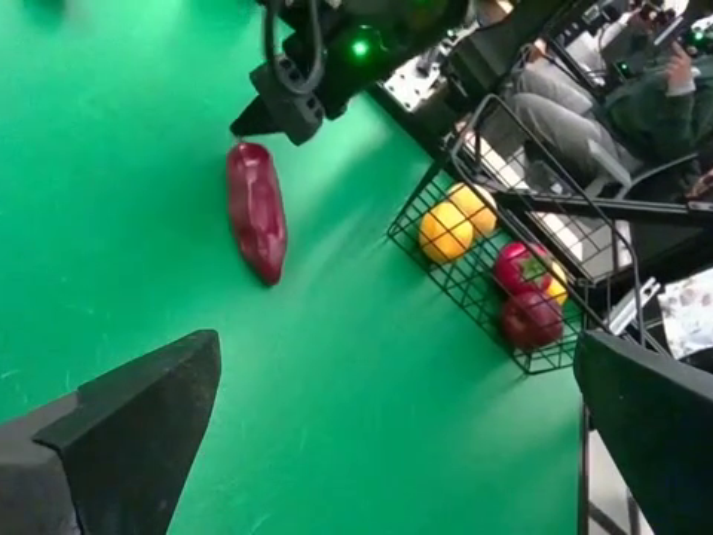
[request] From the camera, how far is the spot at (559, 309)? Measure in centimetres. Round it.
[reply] Roughly 54cm
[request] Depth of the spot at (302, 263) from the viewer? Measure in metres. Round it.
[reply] Roughly 0.43m
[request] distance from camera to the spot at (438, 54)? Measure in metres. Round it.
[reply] Roughly 0.73m
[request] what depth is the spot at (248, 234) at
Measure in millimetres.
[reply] Roughly 388mm
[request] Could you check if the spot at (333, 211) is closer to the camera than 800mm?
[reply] Yes
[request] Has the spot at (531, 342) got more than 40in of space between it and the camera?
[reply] No
